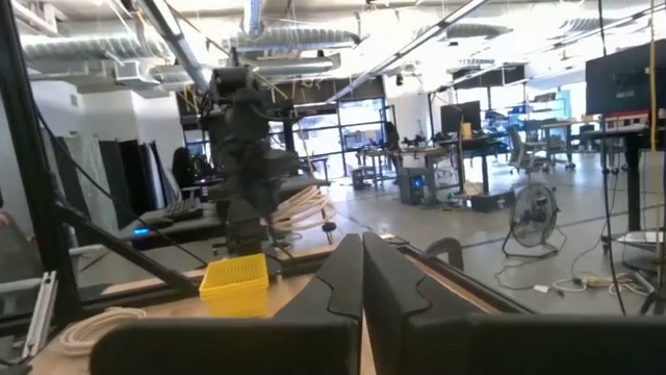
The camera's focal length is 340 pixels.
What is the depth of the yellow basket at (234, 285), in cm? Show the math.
Real size ~ 11.1 cm
Edges: (200, 289), (267, 284)
Apparent size = sqrt((267 - 200)**2 + (289 - 284)**2) = 67 px
Distance from the camera = focal length * real size / apparent size = 340 * 11.1 / 67 = 56.3 cm
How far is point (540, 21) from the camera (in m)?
4.43
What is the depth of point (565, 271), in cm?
257.8
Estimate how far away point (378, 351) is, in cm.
8.2
